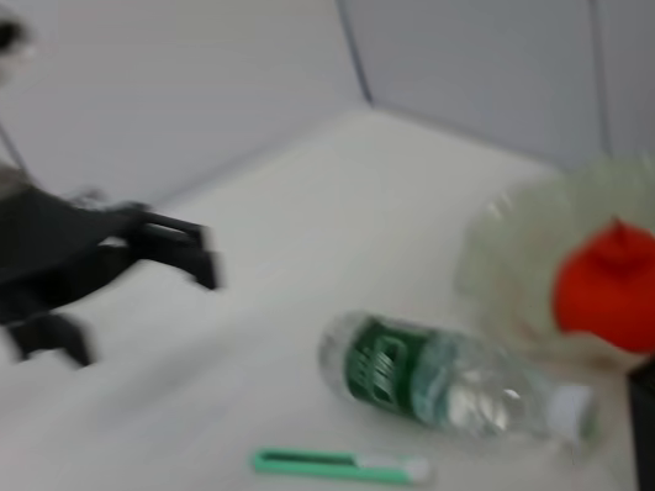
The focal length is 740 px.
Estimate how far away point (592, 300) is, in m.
0.464
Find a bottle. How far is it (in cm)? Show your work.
Location: (442, 379)
Endpoints: (323, 336), (594, 432)
Size in pixels = sqrt((594 - 323)**2 + (432 - 336)**2) = 288 px
True size ~ 18.0 cm
Depth = focal length * true size / size in pixels = 740 * 18.0 / 288 = 46.2 cm
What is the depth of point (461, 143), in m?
0.786
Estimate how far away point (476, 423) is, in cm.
44.8
